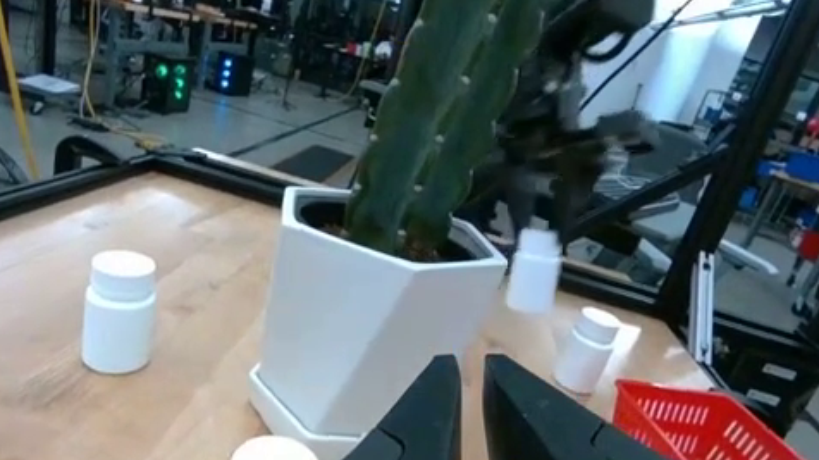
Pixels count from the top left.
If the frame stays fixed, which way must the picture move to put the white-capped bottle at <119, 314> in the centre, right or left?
right
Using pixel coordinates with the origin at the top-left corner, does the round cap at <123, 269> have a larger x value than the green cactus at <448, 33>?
no
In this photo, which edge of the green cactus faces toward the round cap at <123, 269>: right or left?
left
